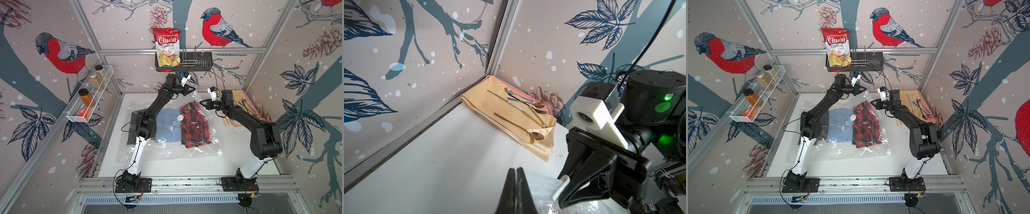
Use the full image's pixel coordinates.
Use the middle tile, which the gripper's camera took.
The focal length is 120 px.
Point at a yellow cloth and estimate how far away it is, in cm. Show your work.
Location: (485, 100)
Endpoints: (473, 87), (553, 142)
Size in the image = √((553 - 473)² + (142 - 87)²) = 97 px
Real size ≈ 39.1 cm
Distance = focal length · real size / size in the image = 120 · 39.1 / 97 = 48.4 cm
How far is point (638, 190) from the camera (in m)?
0.139
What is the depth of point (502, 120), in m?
0.461
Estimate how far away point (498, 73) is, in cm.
67.3
